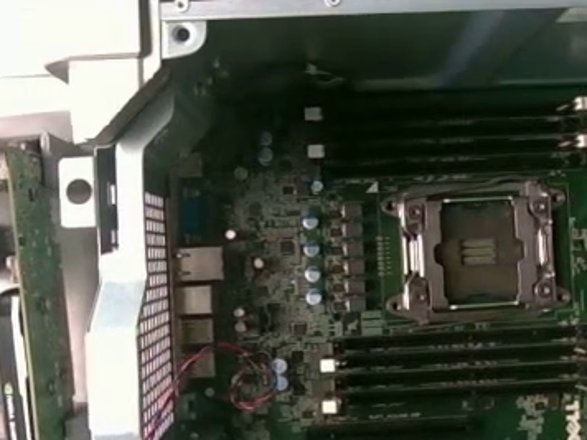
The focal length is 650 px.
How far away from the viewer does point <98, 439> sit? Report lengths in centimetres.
The distance from the camera to point <98, 439> is 21.1 centimetres.
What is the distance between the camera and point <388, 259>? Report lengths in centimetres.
Point <388, 259> is at a depth of 35.8 centimetres.
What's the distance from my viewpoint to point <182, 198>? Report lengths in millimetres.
The z-distance from the camera to point <182, 198> is 354 millimetres.
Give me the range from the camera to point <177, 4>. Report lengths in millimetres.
From where the picture was taken, point <177, 4> is about 219 millimetres away.
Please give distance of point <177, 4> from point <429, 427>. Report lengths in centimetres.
Point <429, 427> lies at a distance from point <177, 4> of about 25.3 centimetres.
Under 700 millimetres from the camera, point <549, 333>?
Yes.
